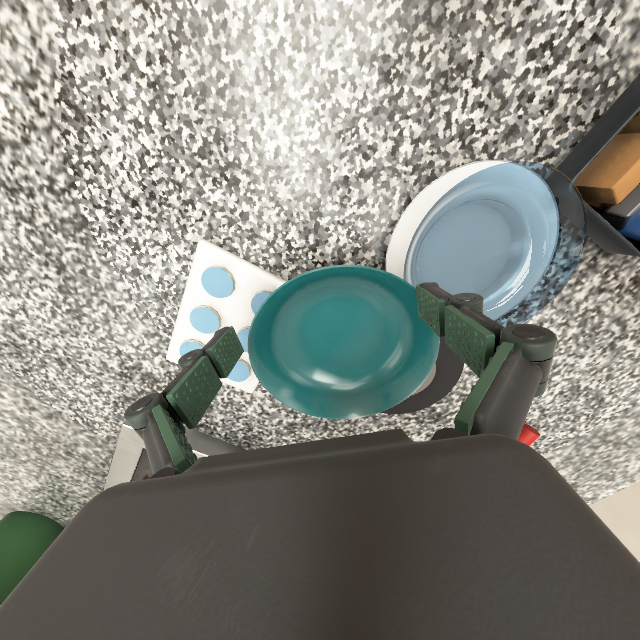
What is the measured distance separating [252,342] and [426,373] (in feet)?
0.568

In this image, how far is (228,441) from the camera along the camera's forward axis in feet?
1.278

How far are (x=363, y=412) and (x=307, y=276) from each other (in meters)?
0.171

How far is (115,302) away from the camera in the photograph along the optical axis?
284mm

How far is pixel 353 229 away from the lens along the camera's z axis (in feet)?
0.790

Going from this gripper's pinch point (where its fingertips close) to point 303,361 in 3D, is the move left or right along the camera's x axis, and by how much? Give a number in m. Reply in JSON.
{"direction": "left", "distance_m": 0.022}

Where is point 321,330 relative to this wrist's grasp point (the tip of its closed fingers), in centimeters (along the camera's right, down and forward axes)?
(-0.1, 1.1, 8.0)

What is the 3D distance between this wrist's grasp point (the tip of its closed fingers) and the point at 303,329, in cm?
8.3

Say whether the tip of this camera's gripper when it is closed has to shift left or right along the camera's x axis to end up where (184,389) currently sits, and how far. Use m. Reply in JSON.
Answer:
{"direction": "left", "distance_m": 0.073}

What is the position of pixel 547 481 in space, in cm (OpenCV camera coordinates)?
(3.3, 2.3, 3.2)

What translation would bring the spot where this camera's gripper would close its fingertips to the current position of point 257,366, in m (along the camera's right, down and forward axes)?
(-0.065, 0.046, 0.056)

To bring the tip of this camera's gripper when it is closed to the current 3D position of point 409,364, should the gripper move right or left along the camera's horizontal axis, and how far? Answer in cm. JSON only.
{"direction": "right", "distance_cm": 9.4}

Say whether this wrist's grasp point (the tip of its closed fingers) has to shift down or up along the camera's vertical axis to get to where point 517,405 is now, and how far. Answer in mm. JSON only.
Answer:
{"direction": "down", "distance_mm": 26}

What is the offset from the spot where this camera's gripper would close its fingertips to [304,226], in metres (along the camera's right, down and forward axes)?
(-0.019, -0.101, 0.070)

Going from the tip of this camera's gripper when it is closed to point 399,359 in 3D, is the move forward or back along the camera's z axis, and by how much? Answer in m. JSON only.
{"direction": "forward", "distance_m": 0.083}

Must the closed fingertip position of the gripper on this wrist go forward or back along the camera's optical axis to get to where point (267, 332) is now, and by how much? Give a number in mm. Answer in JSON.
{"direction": "forward", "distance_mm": 61}

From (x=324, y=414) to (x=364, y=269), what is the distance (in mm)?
173

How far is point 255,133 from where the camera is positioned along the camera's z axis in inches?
8.20

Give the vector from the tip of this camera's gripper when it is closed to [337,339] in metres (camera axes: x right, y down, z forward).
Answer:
(0.018, 0.022, 0.086)

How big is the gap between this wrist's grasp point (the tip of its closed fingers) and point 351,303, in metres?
0.073
